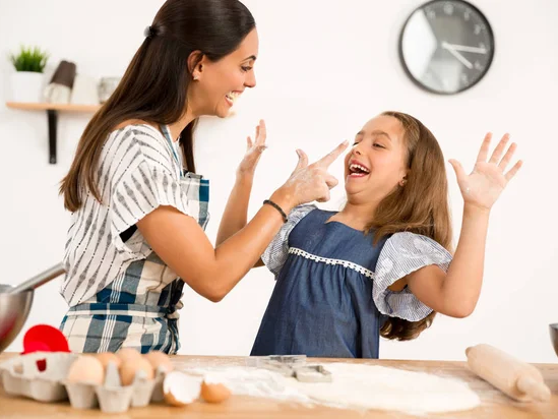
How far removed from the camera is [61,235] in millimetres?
2939

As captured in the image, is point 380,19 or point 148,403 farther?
point 380,19

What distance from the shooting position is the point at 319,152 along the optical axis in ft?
9.89

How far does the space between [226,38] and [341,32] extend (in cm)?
175

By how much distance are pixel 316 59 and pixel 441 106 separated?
604 millimetres

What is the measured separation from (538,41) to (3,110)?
2400mm

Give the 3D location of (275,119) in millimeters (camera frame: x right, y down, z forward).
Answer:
(-14, -403, 3014)

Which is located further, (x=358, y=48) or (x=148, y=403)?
(x=358, y=48)

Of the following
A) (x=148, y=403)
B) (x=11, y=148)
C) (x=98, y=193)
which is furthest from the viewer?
(x=11, y=148)

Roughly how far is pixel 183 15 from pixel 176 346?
0.67 meters

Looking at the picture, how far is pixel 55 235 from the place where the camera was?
2928 mm

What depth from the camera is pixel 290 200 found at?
1.34 metres

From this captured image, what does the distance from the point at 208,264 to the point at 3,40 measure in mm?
2176

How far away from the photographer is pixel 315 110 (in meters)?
3.03

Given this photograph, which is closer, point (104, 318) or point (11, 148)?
point (104, 318)

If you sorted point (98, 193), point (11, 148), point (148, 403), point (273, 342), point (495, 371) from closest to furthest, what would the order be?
point (148, 403)
point (495, 371)
point (98, 193)
point (273, 342)
point (11, 148)

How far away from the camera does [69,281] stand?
131cm

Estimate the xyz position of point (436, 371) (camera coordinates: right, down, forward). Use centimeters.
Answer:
(26, 27, 113)

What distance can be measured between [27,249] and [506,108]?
2.22 m

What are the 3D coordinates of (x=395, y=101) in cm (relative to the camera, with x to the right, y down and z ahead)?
(53, -49, 304)

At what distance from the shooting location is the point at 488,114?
3061mm

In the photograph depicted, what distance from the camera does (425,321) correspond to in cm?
157

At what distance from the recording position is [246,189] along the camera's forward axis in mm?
1733
